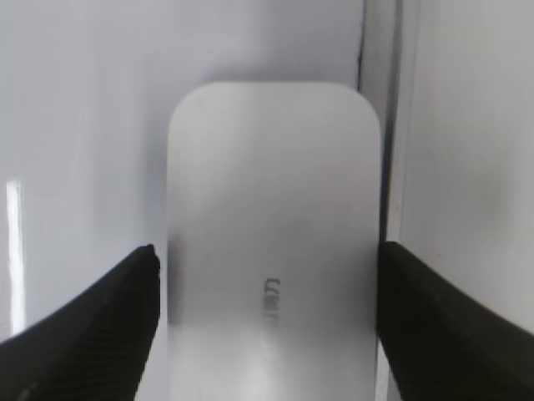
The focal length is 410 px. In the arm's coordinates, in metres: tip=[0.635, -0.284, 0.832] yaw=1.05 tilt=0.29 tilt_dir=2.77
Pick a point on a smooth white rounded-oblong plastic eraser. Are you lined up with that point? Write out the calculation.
Smooth white rounded-oblong plastic eraser: pixel (274, 251)
Where the gripper would land: (264, 271)
Offset right in the image ≈ 0.004 m
Offset up in the image ≈ 0.008 m
Image right, in the arm's axes = (cos(yaw), sin(yaw)) = (cos(1.05), sin(1.05)) = (0.498, 0.867)
Image up, in the arm's axes = (-sin(yaw), cos(yaw)) = (-0.867, 0.498)
Move = offset right × image right + offset up × image up = 0.004 × (0.498, 0.867) + 0.008 × (-0.867, 0.498) = (-0.005, 0.007) m
Target = tip + move = (0.635, -0.284) + (-0.005, 0.007) = (0.630, -0.277) m
Distance to move = √((-0.005)² + 0.007²) = 0.009 m
Lined up (within 0.02 m)? 0.009 < 0.02, so yes
